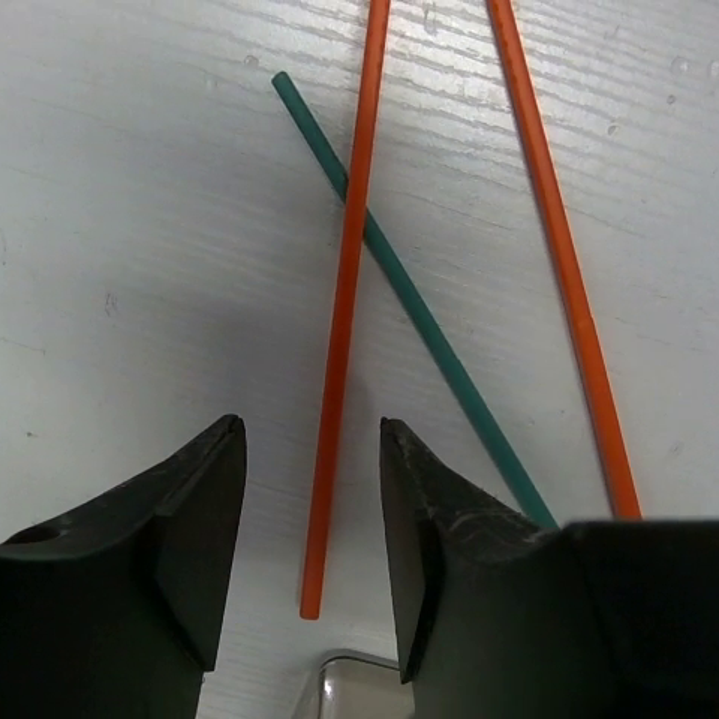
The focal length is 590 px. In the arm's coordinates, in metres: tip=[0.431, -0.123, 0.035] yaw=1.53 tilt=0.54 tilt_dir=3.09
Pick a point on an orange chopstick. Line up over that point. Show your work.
Orange chopstick: pixel (607, 430)
Spot straight below the gripper: (313, 398)
Error right in the picture ~ 0.084 m
Error up in the picture ~ -0.008 m
Picture right, in the arm's axes = (cos(yaw), sin(yaw)) = (cos(1.53), sin(1.53)) = (0.041, 0.999)
Picture up, in the arm's axes = (-sin(yaw), cos(yaw)) = (-0.999, 0.041)
Move = error right * picture right + error up * picture up = 0.084 * (0.041, 0.999) + (-0.008) * (-0.999, 0.041) = (0.011, 0.084) m
New position = tip + move = (0.431, -0.123) + (0.011, 0.084) = (0.442, -0.039) m
Length of the move = sqrt(0.011**2 + 0.084**2) = 0.085 m
Lined up before the move (within 0.02 m)? 0.085 >= 0.02, so no
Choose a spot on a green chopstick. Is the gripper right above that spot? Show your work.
Green chopstick: pixel (478, 412)
Spot straight below the gripper: (313, 398)
Error right in the picture ~ 0.047 m
Error up in the picture ~ -0.003 m
Picture right, in the arm's axes = (cos(yaw), sin(yaw)) = (cos(1.53), sin(1.53)) = (0.041, 0.999)
Picture up, in the arm's axes = (-sin(yaw), cos(yaw)) = (-0.999, 0.041)
Move = error right * picture right + error up * picture up = 0.047 * (0.041, 0.999) + (-0.003) * (-0.999, 0.041) = (0.005, 0.047) m
New position = tip + move = (0.431, -0.123) + (0.005, 0.047) = (0.436, -0.076) m
Length of the move = sqrt(0.005**2 + 0.047**2) = 0.047 m
Lined up (within 0.02 m)? 0.047 >= 0.02, so no
